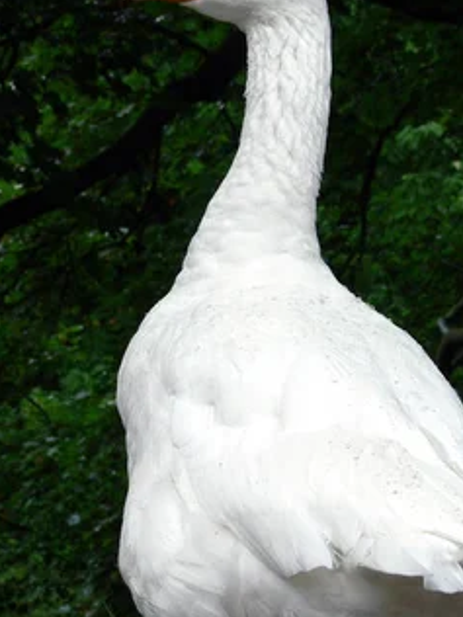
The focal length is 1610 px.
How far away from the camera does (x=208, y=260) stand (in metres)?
5.06

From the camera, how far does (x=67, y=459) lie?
1169cm

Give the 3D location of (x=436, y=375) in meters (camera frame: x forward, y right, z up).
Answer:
(4.58, 0.58, -0.19)

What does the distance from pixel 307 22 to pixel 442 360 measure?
6970mm

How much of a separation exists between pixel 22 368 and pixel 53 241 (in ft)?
3.55

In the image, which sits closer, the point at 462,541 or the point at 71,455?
the point at 462,541

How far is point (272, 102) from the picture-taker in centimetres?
523

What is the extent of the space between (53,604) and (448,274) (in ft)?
13.7

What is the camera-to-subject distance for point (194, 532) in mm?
3986

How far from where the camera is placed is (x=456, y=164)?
13054 mm

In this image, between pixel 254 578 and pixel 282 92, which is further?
pixel 282 92

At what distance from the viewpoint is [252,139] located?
5207mm

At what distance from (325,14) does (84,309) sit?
18.8 ft

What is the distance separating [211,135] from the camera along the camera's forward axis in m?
11.4

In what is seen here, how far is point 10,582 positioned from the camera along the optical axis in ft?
38.3

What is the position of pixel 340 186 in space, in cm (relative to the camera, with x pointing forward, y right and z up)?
(1191, 81, 90)

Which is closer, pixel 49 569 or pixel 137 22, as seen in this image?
pixel 137 22

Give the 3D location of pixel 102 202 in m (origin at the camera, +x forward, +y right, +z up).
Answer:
(10.05, -0.80, 0.66)

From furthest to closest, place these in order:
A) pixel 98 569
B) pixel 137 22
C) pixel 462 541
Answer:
pixel 98 569 → pixel 137 22 → pixel 462 541

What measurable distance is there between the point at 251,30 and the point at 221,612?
2.19 m

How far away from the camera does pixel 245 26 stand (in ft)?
17.9

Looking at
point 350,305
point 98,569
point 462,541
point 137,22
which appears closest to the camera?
point 462,541

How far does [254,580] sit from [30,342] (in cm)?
757
